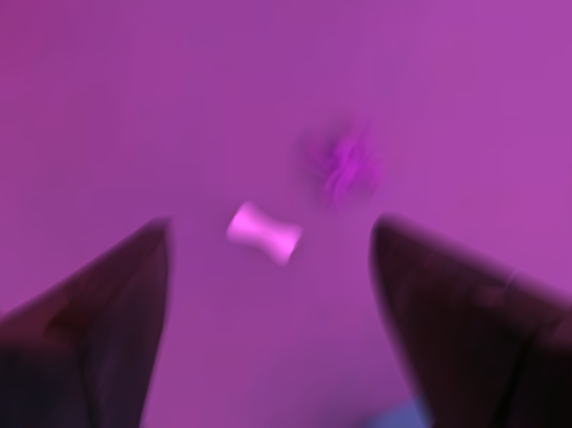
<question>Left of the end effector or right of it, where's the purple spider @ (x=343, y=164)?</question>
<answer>right</answer>
